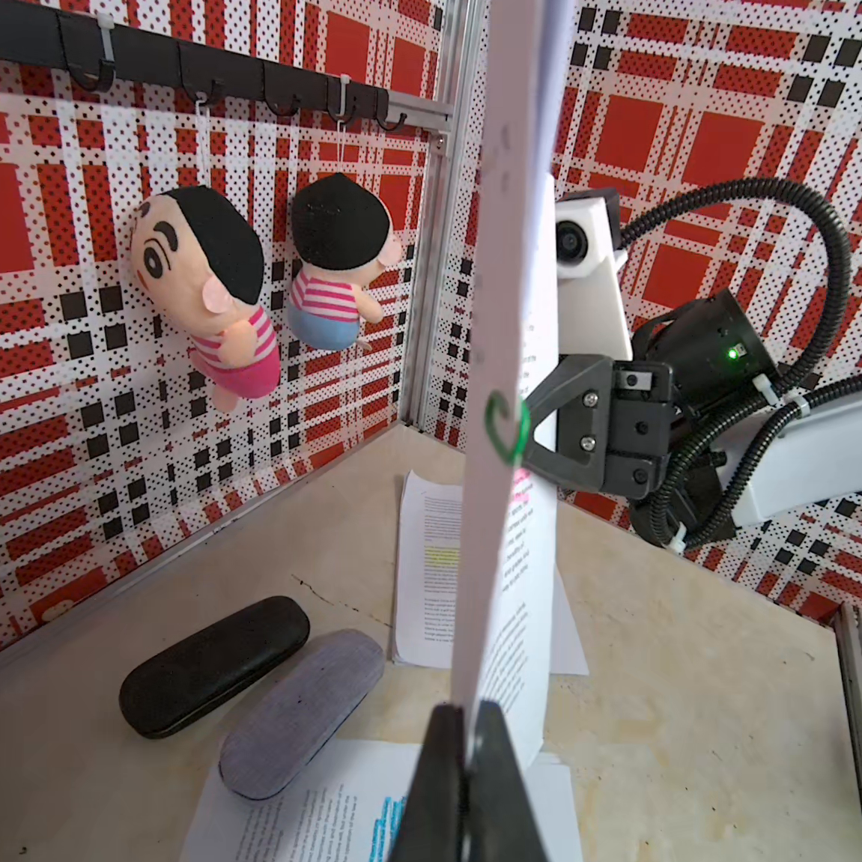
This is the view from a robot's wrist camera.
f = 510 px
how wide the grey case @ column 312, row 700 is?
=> ~62 mm
